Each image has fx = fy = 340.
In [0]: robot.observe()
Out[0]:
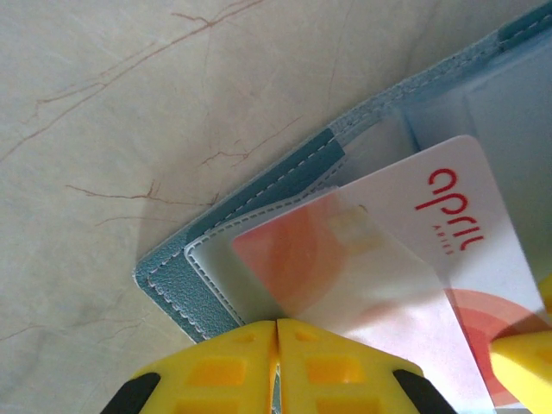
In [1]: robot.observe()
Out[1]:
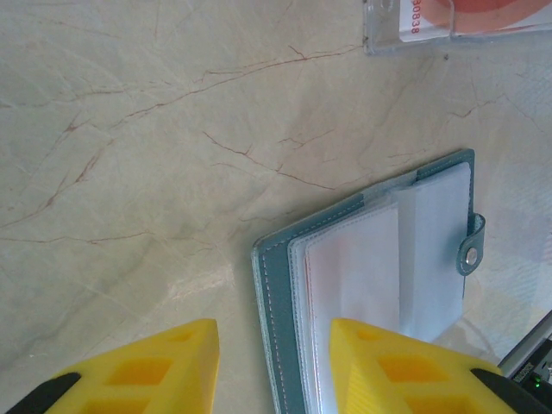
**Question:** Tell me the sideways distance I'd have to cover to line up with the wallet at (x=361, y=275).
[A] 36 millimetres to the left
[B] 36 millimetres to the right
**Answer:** B

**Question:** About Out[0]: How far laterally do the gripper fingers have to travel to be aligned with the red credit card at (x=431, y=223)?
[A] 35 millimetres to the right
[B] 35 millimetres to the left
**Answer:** A

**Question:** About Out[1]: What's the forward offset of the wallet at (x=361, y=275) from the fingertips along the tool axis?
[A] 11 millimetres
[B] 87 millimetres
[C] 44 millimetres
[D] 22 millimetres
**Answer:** C

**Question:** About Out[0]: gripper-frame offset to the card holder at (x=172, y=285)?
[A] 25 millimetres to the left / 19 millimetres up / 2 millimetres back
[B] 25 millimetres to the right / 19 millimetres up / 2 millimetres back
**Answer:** A

